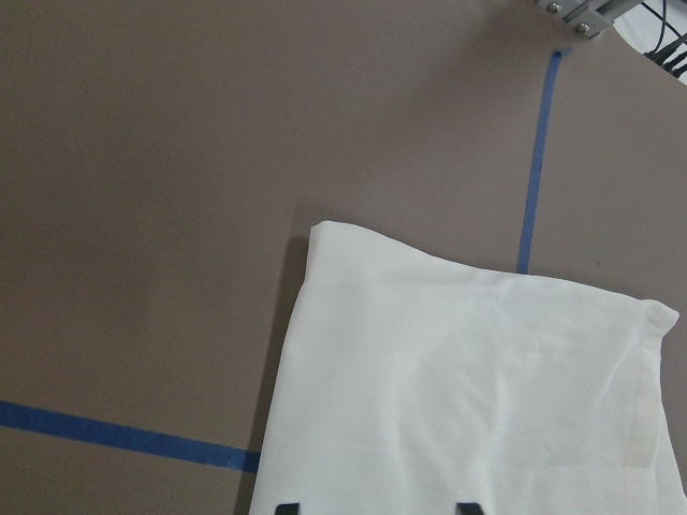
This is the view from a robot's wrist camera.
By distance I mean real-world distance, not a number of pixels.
the spot at pixel column 466, row 307 to the spot at pixel column 608, row 462 straight line - 16 centimeters.
the spot at pixel column 100, row 224/the spot at pixel column 466, row 307 closer to camera - The spot at pixel column 100, row 224.
measured depth of the spot at pixel column 184, row 486 - 24 centimeters.
the spot at pixel column 608, row 462 z distance from camera - 35 centimeters.
true distance the spot at pixel column 271, row 119 to the spot at pixel column 118, row 436 - 18 centimeters.
